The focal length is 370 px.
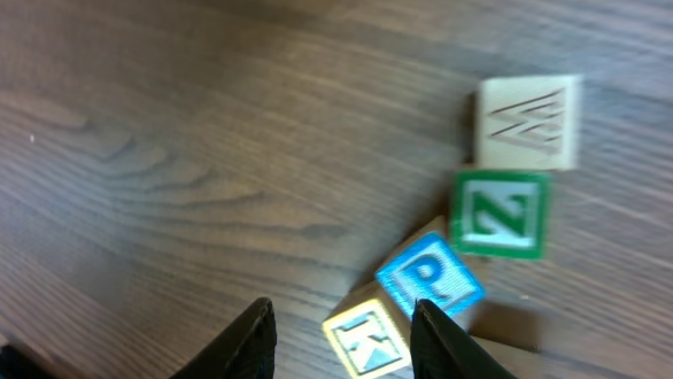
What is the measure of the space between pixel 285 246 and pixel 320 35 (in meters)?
0.11

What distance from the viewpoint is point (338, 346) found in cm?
15.6

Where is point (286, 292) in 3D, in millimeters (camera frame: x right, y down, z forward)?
(-26, 55, 199)

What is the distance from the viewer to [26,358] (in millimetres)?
302

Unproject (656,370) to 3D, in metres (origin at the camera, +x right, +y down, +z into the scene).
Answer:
(0.122, 0.069, 0.140)

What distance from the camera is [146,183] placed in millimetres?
226

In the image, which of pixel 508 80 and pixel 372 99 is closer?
pixel 508 80

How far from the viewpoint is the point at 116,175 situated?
0.23 metres

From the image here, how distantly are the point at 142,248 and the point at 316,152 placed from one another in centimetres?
13.6

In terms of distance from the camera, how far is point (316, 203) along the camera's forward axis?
185mm

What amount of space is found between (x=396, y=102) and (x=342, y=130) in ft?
0.09

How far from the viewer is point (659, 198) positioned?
0.434 ft

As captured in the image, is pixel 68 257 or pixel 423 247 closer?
pixel 423 247

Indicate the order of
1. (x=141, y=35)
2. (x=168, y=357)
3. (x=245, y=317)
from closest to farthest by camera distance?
(x=245, y=317) < (x=141, y=35) < (x=168, y=357)

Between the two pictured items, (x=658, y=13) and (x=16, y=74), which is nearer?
(x=658, y=13)

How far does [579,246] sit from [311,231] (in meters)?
0.12

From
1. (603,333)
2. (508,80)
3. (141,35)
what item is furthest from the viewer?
(141,35)

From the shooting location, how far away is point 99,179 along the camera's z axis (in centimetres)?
24.1

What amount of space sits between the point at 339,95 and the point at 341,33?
0.03m

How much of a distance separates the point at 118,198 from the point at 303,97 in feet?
0.47

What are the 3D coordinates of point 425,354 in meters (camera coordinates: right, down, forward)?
(0.019, 0.036, 0.081)

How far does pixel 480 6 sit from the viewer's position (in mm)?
146

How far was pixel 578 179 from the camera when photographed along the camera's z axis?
0.463ft
